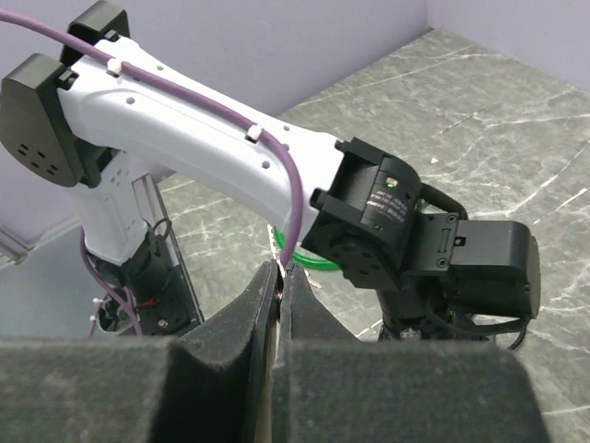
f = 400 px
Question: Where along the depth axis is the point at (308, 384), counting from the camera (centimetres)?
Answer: 3.1 cm.

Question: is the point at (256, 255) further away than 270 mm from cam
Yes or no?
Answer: Yes.

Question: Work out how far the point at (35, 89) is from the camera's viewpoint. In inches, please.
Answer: 9.2 in.

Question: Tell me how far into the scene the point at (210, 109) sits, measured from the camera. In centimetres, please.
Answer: 25.8 cm.

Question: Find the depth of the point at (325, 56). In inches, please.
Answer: 33.6 in.

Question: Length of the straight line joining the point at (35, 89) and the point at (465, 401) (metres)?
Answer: 0.279 m.

